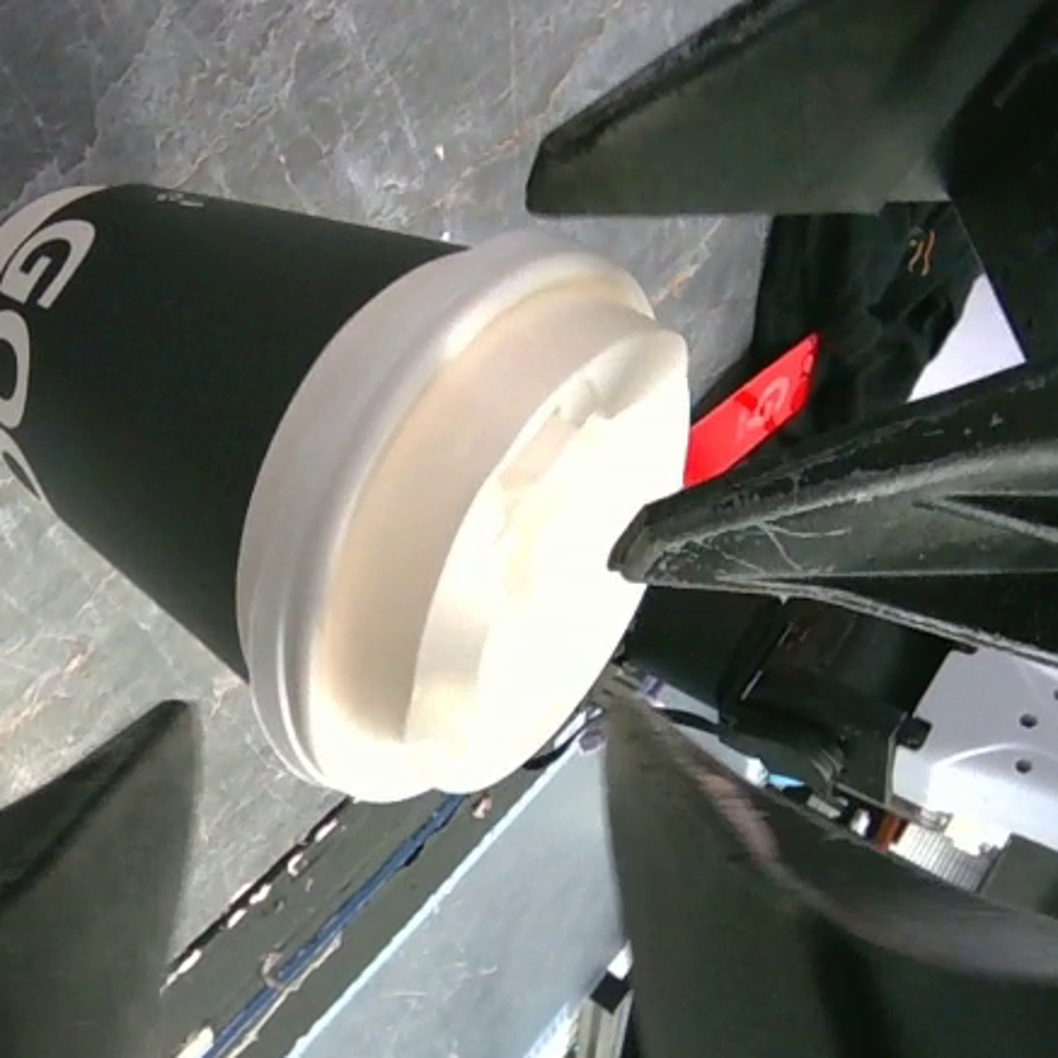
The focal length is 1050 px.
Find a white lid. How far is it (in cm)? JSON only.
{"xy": [473, 453], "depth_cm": 12.1}
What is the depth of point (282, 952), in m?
0.407
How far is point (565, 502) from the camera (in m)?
0.139
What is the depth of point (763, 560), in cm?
13.6
